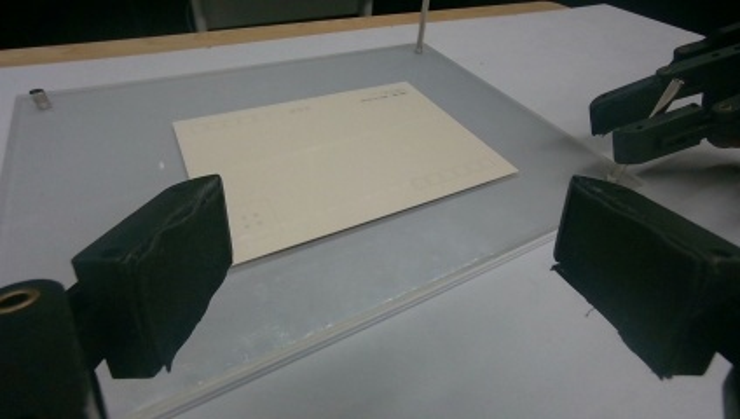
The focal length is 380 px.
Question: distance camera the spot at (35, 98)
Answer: From the look of it, the spot at (35, 98) is 249 mm from the camera.

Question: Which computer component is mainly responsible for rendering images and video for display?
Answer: The graphics processor (GPU)

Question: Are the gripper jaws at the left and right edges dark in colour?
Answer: Yes, they are

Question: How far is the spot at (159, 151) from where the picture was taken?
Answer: Looking through the camera, the spot at (159, 151) is about 224 mm away.

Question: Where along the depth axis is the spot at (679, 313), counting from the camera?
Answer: The camera's distance to the spot at (679, 313) comes out to 61 mm.

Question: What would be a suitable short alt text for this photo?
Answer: Robot gripper facing a clear sheet on a white table

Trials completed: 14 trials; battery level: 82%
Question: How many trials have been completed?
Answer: 14 trials

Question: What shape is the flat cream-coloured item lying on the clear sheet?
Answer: Rectangular

